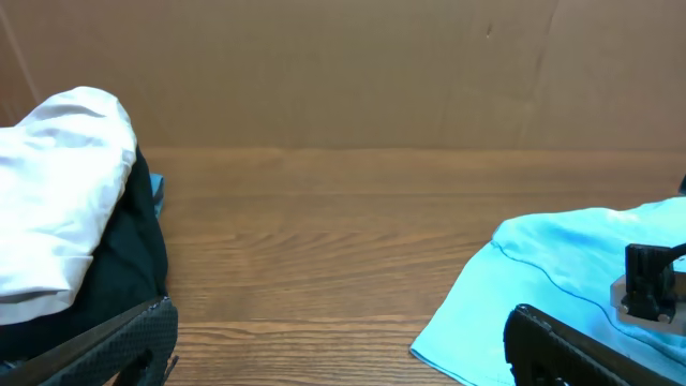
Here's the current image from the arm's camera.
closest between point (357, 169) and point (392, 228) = point (392, 228)
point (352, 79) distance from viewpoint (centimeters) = 56.6
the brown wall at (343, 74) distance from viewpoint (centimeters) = 56.1
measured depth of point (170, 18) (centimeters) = 50.4
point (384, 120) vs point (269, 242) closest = point (269, 242)
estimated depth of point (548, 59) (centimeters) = 57.2
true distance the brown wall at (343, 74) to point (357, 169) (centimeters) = 15.7
